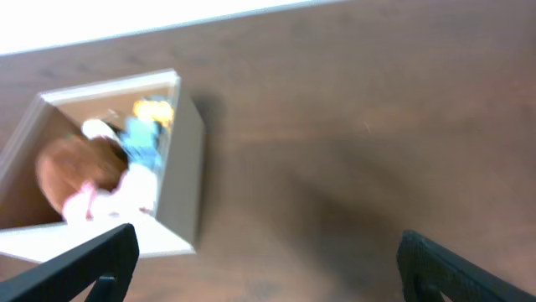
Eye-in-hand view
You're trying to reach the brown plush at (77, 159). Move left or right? left
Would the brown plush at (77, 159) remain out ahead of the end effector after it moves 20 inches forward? No.
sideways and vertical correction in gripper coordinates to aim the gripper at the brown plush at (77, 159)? 8.2 inches left / 2.5 inches down.
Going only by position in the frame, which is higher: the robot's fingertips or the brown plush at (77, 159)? The brown plush at (77, 159).
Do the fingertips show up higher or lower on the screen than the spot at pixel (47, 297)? Higher.
